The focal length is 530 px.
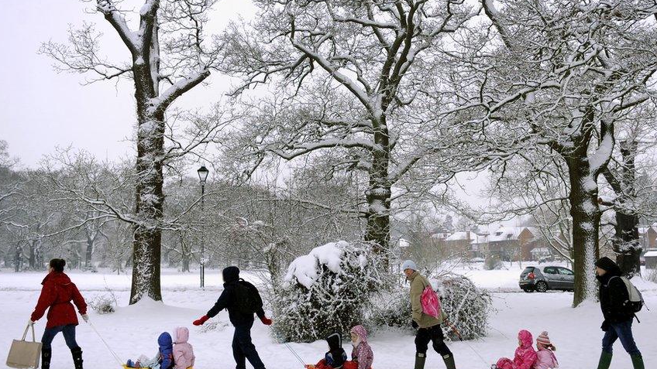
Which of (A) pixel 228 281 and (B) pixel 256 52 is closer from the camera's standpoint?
(A) pixel 228 281

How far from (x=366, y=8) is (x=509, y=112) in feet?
23.5

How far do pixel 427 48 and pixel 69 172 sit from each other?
38.3ft

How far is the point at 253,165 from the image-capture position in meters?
16.7

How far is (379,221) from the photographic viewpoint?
1616 centimetres

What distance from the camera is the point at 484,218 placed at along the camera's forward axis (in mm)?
17877

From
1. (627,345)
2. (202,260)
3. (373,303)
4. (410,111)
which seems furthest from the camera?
(202,260)

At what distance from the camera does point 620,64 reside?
32.9 feet

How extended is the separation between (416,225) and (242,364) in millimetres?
16393

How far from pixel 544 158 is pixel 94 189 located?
1383 cm

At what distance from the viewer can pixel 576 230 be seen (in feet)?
46.3

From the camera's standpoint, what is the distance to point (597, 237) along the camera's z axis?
14161 mm

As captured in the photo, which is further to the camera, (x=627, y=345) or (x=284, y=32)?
(x=284, y=32)

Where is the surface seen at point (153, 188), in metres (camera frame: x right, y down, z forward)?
(-5.45, 0.12, 16.68)

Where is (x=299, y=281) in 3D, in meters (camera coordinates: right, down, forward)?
(-0.55, 1.85, 10.14)

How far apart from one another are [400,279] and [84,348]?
6.40m

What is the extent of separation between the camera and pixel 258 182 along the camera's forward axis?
57.3 feet

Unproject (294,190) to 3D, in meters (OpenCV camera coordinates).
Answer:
(-1.11, 0.21, 17.62)

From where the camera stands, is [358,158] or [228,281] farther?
[358,158]

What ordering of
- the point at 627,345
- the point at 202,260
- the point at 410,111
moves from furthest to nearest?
the point at 202,260 → the point at 410,111 → the point at 627,345

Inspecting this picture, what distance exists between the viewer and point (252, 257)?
15572 millimetres

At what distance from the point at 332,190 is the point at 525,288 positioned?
14.3 metres

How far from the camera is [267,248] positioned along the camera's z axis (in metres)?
13.7
